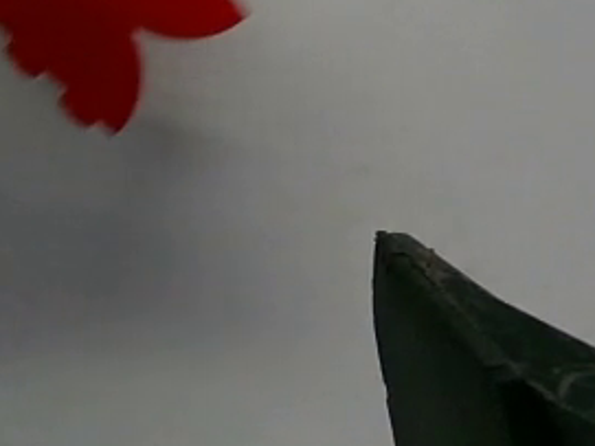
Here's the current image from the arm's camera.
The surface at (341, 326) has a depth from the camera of 258 mm.
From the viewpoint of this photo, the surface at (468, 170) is 243 mm away.
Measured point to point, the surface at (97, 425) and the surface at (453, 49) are 146 mm apart.
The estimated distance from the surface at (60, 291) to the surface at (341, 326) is 82 mm.
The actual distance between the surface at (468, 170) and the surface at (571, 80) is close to 36 mm.
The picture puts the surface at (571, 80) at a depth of 238 mm.
